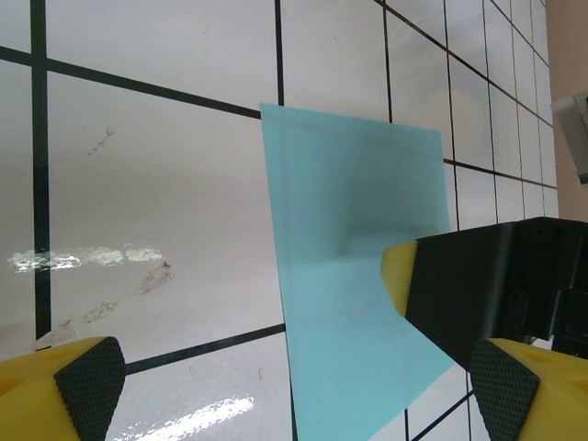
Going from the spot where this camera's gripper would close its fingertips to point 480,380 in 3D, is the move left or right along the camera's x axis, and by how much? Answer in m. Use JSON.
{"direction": "right", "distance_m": 0.046}

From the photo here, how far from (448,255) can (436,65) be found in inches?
8.59

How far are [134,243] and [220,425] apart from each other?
8.2 cm

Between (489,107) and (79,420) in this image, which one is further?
(489,107)

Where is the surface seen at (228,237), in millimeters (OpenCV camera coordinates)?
(-27, 6, 155)

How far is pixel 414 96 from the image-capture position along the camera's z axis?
0.896ft

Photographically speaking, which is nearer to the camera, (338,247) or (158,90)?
(158,90)

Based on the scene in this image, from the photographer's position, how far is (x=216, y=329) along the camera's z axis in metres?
0.148

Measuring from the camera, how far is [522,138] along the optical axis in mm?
463

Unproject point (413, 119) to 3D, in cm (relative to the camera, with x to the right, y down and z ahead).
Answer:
(9.1, -7.7, 27.0)

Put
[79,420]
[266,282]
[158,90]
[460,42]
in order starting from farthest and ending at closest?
[460,42] > [266,282] > [158,90] > [79,420]

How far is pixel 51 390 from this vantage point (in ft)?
0.225

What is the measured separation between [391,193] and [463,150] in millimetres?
133

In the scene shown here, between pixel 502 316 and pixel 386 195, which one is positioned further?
pixel 386 195

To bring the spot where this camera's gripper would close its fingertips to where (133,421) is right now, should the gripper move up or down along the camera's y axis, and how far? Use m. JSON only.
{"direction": "down", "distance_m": 0.034}

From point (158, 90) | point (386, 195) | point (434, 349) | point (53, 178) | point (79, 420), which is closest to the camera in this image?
point (79, 420)

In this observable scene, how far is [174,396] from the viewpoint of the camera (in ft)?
0.441

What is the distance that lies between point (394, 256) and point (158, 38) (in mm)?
138

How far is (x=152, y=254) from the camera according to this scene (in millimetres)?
132

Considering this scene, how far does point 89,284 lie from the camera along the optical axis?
117 mm

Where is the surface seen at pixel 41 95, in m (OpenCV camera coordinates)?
(-0.077, -0.039, 0.111)

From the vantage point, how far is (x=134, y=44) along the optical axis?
5.17 inches

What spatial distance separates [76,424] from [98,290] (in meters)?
0.051

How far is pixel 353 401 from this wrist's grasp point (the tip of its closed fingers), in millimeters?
134

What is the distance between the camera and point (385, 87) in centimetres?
24.5

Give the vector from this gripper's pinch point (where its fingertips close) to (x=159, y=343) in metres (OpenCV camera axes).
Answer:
(-0.050, 0.010, 0.038)

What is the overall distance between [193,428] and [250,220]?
8.6 cm
